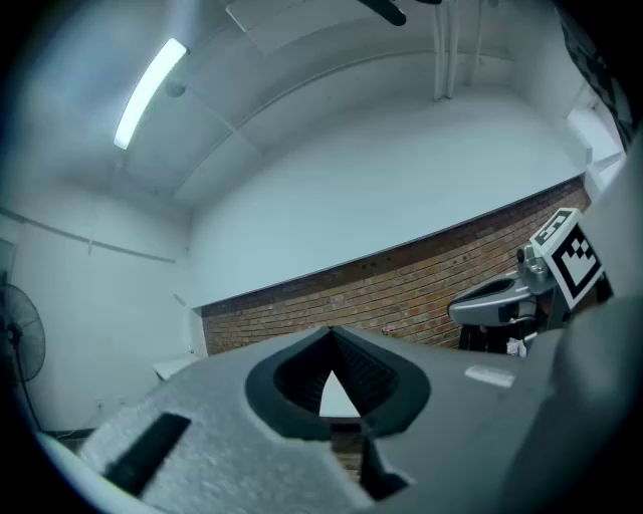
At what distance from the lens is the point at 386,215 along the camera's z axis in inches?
38.76

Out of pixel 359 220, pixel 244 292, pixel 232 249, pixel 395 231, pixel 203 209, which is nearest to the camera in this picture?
pixel 395 231

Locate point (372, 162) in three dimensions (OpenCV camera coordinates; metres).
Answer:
(0.378, -0.757, 1.095)

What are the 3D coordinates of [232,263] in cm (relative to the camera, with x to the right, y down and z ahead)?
(-96.5, 9.0, 142.8)

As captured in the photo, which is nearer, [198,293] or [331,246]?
[331,246]

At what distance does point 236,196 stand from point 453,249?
7.384 ft

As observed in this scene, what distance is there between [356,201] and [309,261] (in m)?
0.566

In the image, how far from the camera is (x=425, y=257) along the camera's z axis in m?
0.967

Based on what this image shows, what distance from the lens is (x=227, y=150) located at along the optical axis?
4.805ft

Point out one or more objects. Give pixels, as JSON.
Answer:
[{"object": "tube light", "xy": [149, 89]}, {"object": "white ceiling", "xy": [301, 81]}]

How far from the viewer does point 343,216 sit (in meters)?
1.095

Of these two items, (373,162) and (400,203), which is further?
(373,162)

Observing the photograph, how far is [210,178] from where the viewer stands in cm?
173.6

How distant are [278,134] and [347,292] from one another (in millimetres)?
1919

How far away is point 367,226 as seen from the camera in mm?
1017

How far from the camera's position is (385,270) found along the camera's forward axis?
1.052 metres

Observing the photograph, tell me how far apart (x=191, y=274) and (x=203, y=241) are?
0.519 m

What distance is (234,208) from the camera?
1605 millimetres
